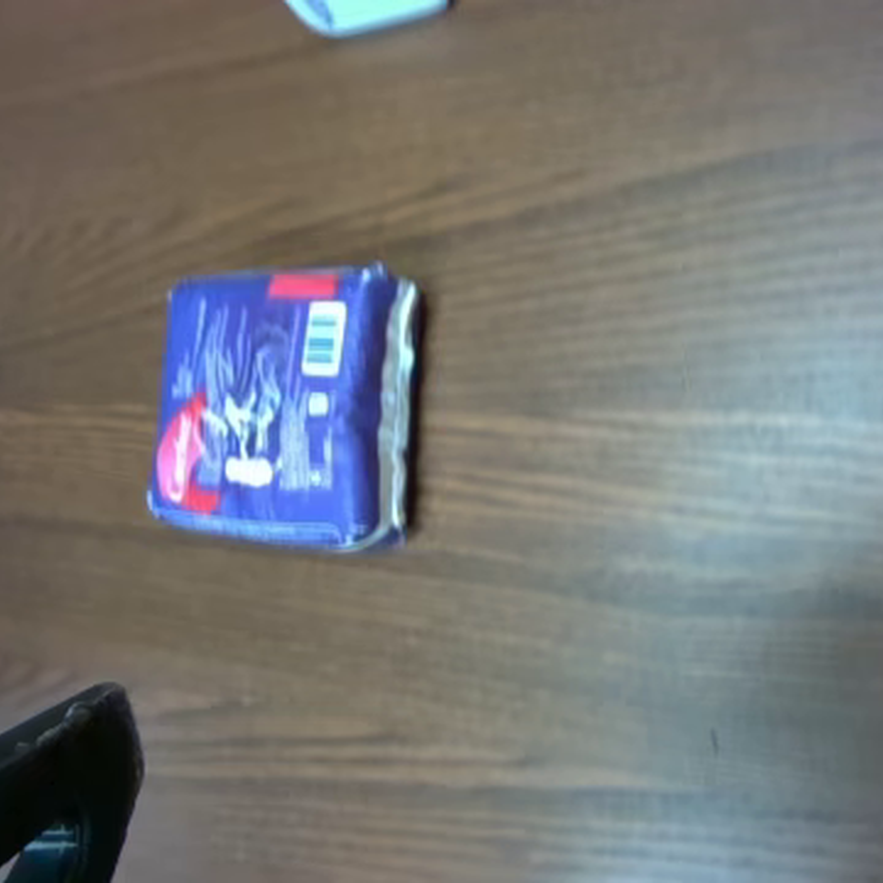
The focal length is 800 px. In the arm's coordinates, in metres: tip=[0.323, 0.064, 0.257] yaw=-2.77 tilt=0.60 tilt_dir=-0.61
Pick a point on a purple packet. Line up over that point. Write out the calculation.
Purple packet: at (288, 339)
Spot straight below the gripper: (739, 555)
Offset right in the picture: about -0.198 m
Offset up in the picture: about 0.097 m
Picture right, in the arm's axes = (cos(yaw), sin(yaw)) = (cos(-2.77), sin(-2.77)) = (-0.932, -0.363)
Picture up, in the arm's axes = (-sin(yaw), cos(yaw)) = (0.363, -0.932)
Move = offset right * picture right + offset up * picture up = -0.198 * (-0.932, -0.363) + 0.097 * (0.363, -0.932) = (0.220, -0.019) m
New position = tip + move = (0.323, 0.064) + (0.220, -0.019) = (0.543, 0.045) m
Length of the move = sqrt(0.220^2 + (-0.019)^2) = 0.221 m
Already lined up (within 0.02 m)? 0.221 >= 0.02, so no
